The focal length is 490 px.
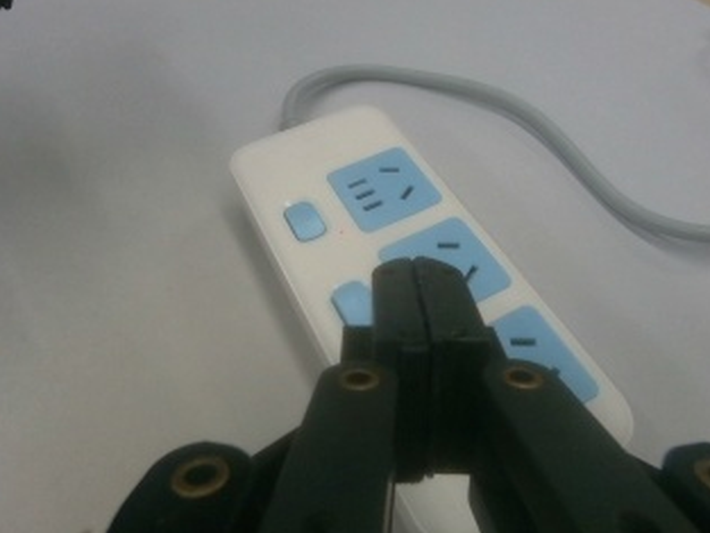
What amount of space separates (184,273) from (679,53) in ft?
0.963

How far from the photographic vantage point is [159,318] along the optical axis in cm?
19.4

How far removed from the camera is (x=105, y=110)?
0.871 ft

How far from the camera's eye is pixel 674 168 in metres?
0.227

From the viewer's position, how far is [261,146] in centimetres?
20.4

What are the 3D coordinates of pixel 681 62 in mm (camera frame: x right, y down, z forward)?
(185, -115, 270)

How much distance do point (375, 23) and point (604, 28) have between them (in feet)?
0.454

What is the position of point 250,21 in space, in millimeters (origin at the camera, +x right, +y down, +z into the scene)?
(-64, -152, 307)

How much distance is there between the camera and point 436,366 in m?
0.075

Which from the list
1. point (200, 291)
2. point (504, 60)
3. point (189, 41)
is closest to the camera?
point (200, 291)

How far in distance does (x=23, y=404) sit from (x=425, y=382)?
0.545ft

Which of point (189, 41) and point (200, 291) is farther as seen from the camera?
point (189, 41)

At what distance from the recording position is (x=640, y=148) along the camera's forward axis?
234 millimetres

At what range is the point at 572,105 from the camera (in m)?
0.253

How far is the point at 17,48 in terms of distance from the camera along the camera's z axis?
0.981 ft

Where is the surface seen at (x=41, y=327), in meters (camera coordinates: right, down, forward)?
(-0.121, 0.024, 0.194)

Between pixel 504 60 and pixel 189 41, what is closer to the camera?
pixel 504 60

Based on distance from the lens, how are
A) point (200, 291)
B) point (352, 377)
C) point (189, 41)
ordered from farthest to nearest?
1. point (189, 41)
2. point (200, 291)
3. point (352, 377)

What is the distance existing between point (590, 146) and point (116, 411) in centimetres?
23.5

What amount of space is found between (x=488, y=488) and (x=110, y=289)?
0.179 meters

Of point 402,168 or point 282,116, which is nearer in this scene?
point 402,168

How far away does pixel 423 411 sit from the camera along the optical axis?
0.076 m

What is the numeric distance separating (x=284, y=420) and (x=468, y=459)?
4.12 inches
